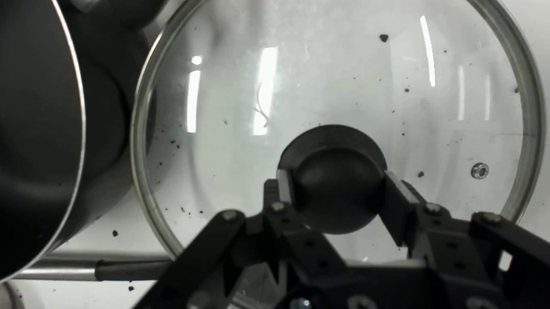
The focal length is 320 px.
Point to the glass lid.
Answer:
[335,99]

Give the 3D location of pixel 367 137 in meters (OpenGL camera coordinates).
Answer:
(0.051, 0.010, -0.178)

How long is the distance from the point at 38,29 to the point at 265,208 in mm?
276

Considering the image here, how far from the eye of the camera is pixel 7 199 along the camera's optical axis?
0.286 m

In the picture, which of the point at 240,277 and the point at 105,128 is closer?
the point at 240,277

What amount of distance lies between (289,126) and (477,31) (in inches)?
5.69

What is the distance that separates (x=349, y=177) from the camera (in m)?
0.156

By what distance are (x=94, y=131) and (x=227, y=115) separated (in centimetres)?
10.0

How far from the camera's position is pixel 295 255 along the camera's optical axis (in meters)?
0.093

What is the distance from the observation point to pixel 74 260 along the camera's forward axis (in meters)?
0.304

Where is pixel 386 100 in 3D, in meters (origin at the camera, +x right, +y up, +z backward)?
(0.082, 0.041, -0.233)

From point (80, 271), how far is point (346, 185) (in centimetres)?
27.5

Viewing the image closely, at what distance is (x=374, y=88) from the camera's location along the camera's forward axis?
23.3 cm

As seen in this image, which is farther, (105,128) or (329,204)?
(105,128)

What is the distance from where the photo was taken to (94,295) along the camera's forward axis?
1.053 feet

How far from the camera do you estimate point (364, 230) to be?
0.849 feet

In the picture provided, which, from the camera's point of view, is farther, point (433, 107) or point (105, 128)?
point (433, 107)

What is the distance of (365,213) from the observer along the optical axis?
0.157 meters
